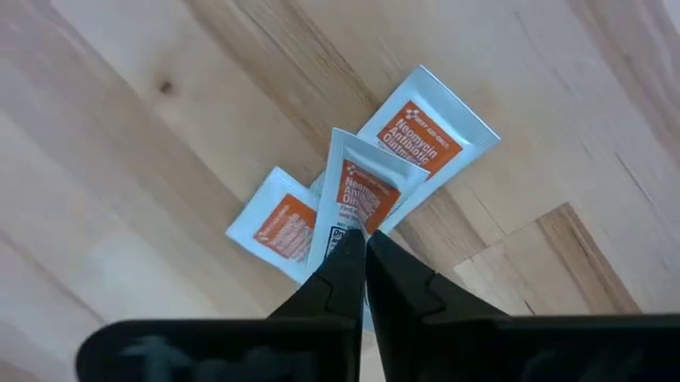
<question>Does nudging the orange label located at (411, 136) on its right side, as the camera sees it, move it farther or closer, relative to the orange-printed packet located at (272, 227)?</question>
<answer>Closer</answer>
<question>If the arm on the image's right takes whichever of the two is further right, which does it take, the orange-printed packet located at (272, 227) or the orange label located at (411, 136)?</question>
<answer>The orange label</answer>
